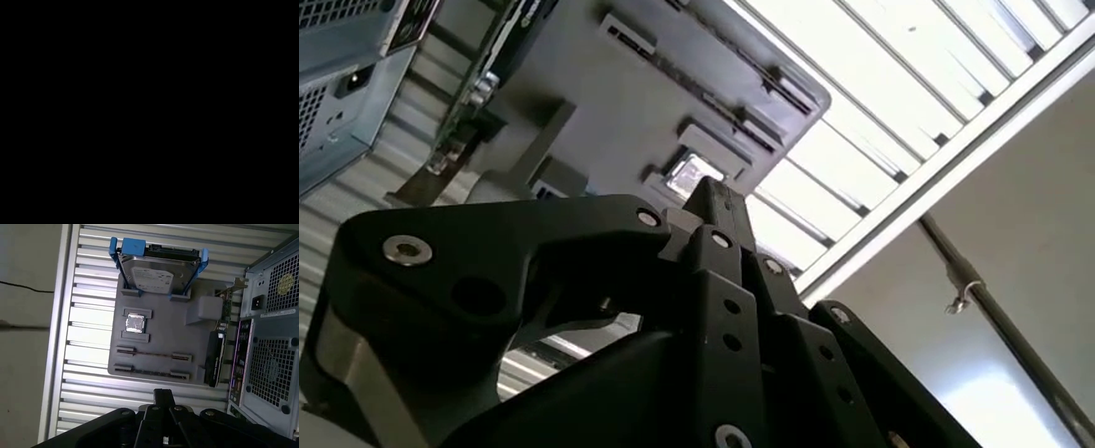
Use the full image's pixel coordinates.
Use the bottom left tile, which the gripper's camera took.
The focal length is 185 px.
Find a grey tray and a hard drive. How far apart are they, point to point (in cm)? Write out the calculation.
Grey tray: pixel (159, 338), depth ≈ 36.6 cm
Hard drive: pixel (156, 270), depth ≈ 25.1 cm
Gap in the image plane ≈ 9.3 cm
Depth gap = 36.6 − 25.1 = 11.5 cm
Distance = √(gap in the image plane² + depth gap²) = √(9.3² + 11.5²) = 14.8 cm
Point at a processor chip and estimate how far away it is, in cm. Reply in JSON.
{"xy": [136, 323], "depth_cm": 35.5}
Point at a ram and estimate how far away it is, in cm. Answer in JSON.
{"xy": [152, 354], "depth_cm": 36.5}
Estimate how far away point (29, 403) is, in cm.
120.0
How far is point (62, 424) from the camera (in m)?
0.38
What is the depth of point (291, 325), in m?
0.23
